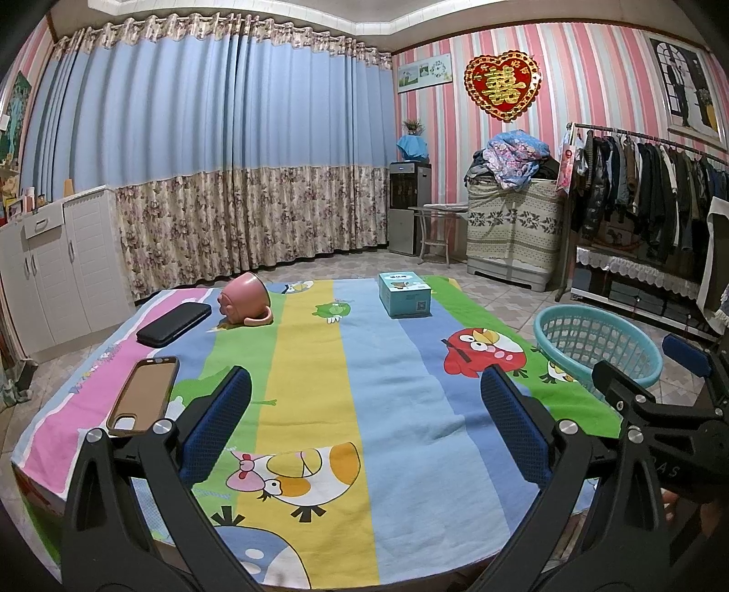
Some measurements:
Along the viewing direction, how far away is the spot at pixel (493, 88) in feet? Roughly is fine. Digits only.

7

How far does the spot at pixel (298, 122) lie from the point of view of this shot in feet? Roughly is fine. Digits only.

8

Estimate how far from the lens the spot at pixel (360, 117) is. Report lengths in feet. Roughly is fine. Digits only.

9

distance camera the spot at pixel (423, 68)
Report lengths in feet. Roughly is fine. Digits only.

8

